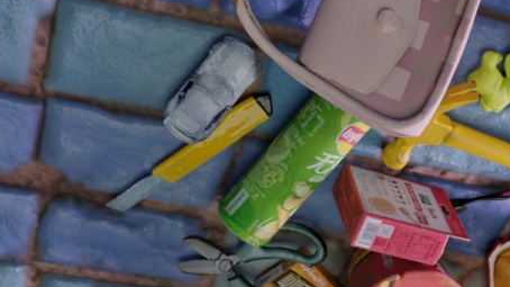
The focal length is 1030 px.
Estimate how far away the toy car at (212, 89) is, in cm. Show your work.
Edges: (249, 45), (172, 135)
True size across the line of sight ≈ 12.0 cm
Size in the image = sqrt((249 - 172)^2 + (135 - 45)^2) = 118 px
Depth = focal length * true size / size in the image = 1030 * 12.0 / 118 = 104.7 cm
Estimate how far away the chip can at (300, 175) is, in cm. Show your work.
Edges: (341, 110), (233, 234)
True size across the line of sight ≈ 17.5 cm
Size in the image = sqrt((341 - 233)^2 + (234 - 110)^2) = 164 px
Depth = focal length * true size / size in the image = 1030 * 17.5 / 164 = 109.9 cm
